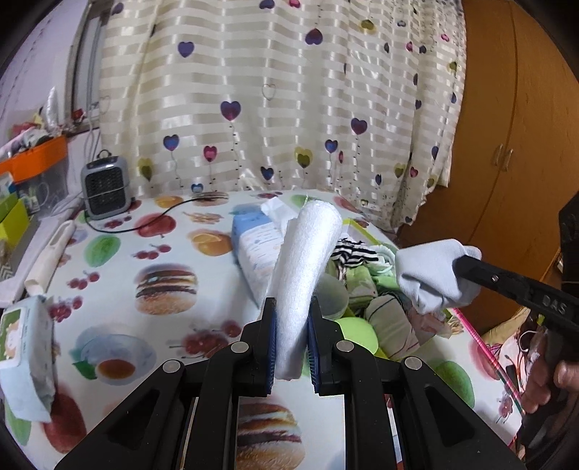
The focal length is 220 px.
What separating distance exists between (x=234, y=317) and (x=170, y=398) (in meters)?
0.216

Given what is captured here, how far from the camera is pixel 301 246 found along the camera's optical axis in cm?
11.5

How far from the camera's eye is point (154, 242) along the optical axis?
13.63 inches

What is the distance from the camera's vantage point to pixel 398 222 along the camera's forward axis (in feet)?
3.392

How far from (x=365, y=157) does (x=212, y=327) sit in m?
0.805

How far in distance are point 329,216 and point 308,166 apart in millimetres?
664

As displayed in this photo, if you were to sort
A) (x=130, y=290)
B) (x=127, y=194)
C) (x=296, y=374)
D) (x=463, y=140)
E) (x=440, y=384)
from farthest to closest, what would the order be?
(x=463, y=140) → (x=127, y=194) → (x=130, y=290) → (x=296, y=374) → (x=440, y=384)

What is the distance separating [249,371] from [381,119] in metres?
0.899

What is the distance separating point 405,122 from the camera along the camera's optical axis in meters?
0.726

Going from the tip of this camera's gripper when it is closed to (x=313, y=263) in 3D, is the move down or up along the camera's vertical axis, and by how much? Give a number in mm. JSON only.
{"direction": "up", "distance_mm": 26}

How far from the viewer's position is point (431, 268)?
145mm

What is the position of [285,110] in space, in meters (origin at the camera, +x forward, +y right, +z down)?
(0.584, -0.011, -0.406)

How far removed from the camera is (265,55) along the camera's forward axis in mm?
446

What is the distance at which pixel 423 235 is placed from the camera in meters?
0.986

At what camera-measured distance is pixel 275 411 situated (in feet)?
0.562

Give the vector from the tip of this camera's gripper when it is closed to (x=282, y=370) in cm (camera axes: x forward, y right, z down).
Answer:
(-2.7, -0.3, 3.0)

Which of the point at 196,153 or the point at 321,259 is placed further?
the point at 196,153

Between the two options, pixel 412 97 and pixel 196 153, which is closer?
pixel 196 153

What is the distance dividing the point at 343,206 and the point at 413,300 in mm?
442

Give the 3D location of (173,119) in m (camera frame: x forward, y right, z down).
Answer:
(0.467, -0.308, -0.338)

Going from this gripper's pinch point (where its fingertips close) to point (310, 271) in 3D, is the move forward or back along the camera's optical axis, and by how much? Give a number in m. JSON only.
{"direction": "back", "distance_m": 0.021}

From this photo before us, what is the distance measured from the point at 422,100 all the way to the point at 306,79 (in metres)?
0.541

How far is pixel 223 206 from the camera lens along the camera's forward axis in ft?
1.582

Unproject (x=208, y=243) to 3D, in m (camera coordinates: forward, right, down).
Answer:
(0.367, -0.138, -0.003)

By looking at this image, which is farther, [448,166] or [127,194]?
[448,166]

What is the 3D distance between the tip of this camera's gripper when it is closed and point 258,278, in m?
0.119

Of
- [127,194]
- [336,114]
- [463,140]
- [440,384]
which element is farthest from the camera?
[463,140]
